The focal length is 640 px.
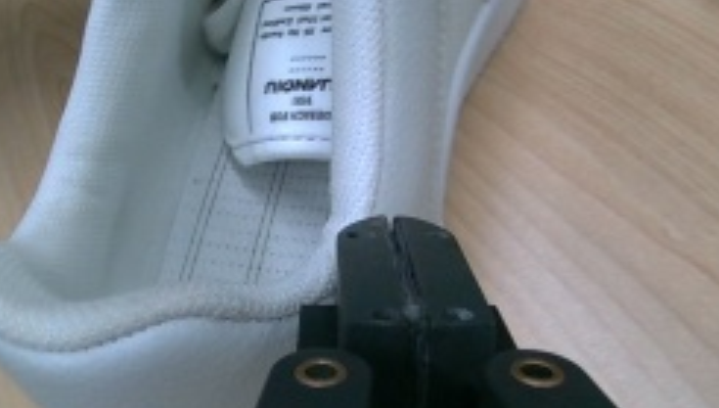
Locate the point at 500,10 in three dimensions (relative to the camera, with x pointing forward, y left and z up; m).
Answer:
(0.212, -0.046, 0.063)

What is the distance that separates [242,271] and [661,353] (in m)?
0.115

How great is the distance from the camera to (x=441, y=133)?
17.0 cm

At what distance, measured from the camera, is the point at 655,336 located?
0.521 feet

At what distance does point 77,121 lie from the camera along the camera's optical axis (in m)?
0.173

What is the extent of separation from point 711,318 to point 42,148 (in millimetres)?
238

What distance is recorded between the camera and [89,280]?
0.545 ft

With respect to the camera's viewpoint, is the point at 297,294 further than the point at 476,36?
No

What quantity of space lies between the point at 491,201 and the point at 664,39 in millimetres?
78

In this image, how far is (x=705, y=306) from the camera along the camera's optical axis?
0.160 m

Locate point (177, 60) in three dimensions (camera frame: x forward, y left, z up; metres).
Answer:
(0.194, 0.055, 0.043)

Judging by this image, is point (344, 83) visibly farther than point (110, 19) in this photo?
No

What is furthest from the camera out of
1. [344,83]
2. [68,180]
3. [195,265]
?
[195,265]

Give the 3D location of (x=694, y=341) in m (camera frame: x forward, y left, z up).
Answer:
(0.156, -0.081, -0.034)

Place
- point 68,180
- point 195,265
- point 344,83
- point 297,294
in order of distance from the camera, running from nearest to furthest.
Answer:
point 297,294 → point 344,83 → point 68,180 → point 195,265

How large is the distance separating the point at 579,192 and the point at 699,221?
0.103ft

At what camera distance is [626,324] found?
0.531ft

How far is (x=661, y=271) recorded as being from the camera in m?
0.167

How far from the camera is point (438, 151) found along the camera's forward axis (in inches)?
6.67

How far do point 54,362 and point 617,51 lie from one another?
0.604 ft

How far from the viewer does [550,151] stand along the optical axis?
194mm

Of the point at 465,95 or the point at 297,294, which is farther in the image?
the point at 465,95
